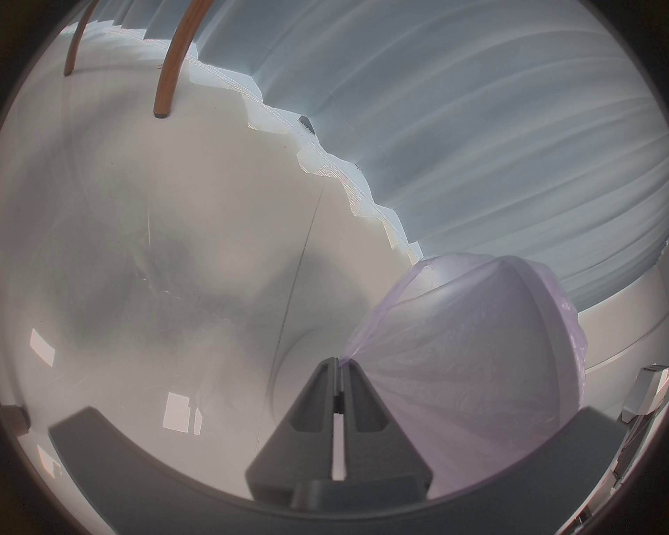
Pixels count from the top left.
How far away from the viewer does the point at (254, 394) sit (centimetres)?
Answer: 16.3 centimetres.
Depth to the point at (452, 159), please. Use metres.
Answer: 0.345 metres.
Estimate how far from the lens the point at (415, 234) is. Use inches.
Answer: 23.5 inches.
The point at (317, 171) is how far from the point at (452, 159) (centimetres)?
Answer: 32.9 centimetres.
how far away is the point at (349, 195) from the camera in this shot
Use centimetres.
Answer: 46.4 centimetres.
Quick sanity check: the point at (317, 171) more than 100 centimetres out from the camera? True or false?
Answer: False.
